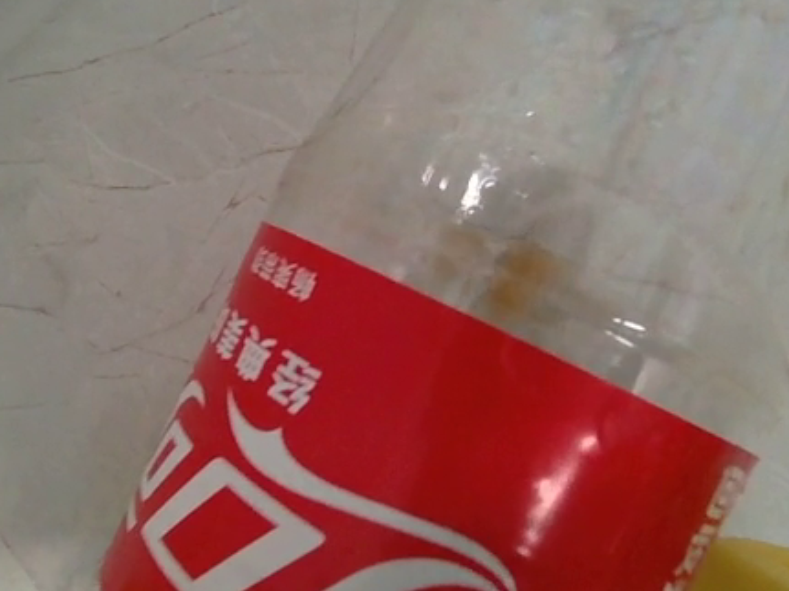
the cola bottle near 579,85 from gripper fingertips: 87 millimetres
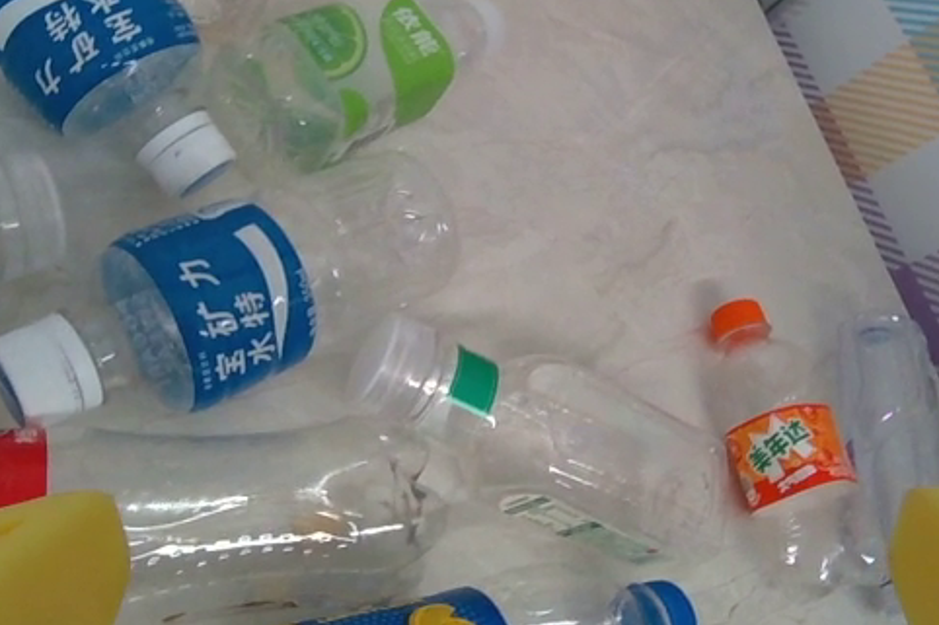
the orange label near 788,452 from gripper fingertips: 325 millimetres
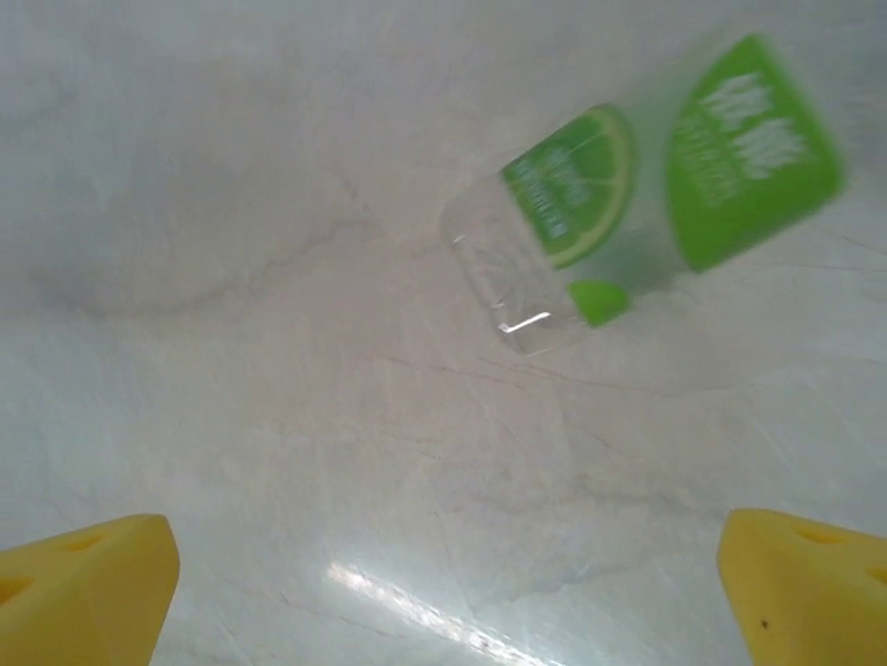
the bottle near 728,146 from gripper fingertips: 114 millimetres
